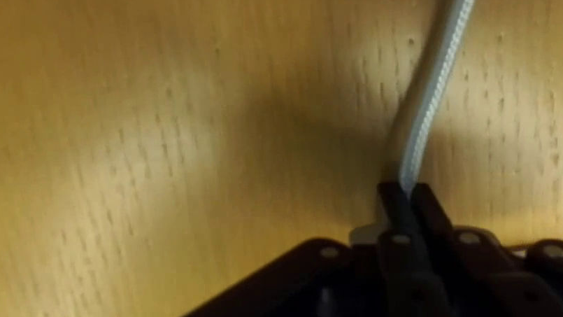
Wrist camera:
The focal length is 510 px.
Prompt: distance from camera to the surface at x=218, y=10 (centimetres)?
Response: 15.6

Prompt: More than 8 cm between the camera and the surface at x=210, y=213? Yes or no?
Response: Yes.

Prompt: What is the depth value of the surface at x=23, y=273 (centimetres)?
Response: 18.3

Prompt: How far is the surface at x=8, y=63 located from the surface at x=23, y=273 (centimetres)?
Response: 7.3

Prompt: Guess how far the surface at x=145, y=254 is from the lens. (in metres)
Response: 0.182

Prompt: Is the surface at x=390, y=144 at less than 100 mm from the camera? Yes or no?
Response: No.

